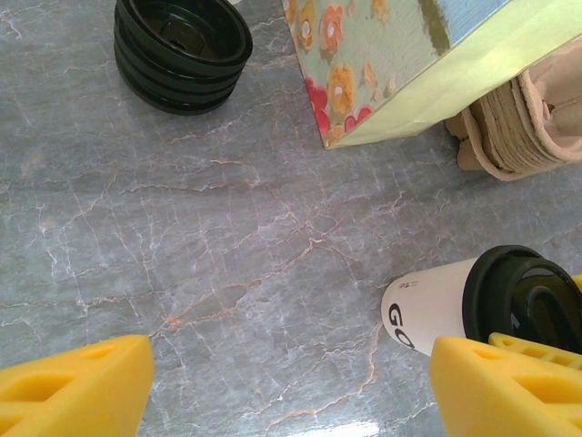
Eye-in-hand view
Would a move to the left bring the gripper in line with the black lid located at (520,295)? No
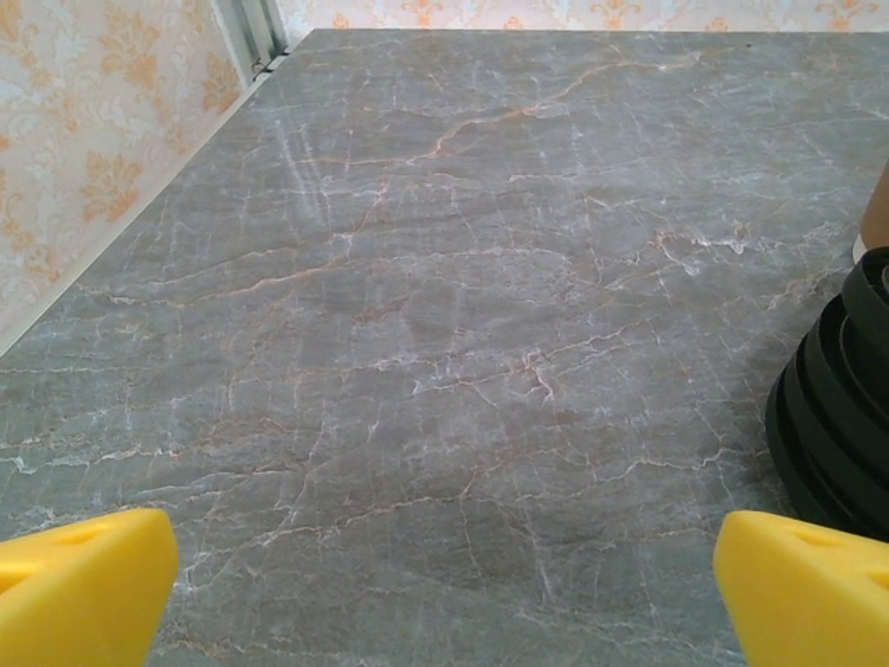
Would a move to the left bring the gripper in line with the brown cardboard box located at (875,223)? No
